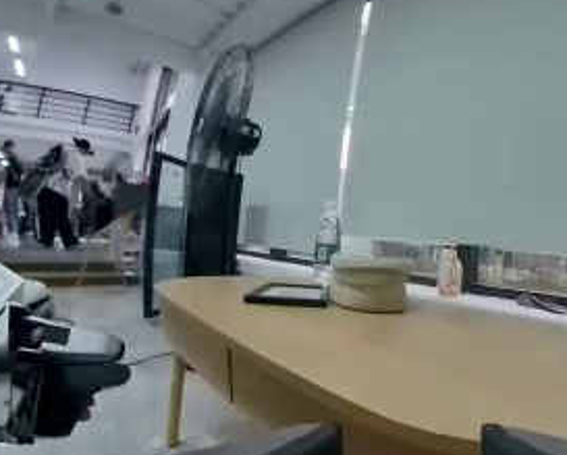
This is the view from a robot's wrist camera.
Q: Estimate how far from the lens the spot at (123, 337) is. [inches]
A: 73.2in
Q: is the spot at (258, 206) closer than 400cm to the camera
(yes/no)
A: Yes
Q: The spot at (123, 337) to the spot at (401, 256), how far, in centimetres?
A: 170.6cm
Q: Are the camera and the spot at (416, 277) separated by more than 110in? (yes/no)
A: No
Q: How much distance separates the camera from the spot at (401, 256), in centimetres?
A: 172.6cm
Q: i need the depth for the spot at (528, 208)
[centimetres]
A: 107.5cm
